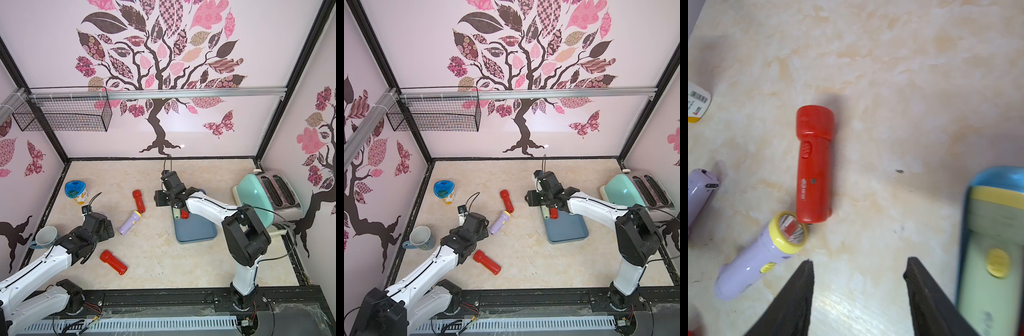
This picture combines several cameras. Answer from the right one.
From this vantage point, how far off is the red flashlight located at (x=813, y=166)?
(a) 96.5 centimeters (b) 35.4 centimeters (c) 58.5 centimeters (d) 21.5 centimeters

d

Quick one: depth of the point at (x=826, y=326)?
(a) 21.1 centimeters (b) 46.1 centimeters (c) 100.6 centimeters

a

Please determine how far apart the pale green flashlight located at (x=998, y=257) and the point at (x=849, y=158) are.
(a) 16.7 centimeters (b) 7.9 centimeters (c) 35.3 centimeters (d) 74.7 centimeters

a

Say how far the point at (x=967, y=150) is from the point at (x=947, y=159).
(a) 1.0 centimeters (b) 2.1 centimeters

b

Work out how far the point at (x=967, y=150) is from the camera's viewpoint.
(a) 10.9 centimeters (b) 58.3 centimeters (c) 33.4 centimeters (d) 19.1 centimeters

d

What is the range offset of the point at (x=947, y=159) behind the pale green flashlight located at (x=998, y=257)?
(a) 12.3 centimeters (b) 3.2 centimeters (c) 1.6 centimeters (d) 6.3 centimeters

d

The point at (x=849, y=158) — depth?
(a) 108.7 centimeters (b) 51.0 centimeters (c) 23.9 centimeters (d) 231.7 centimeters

c

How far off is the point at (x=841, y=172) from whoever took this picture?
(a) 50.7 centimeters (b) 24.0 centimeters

b

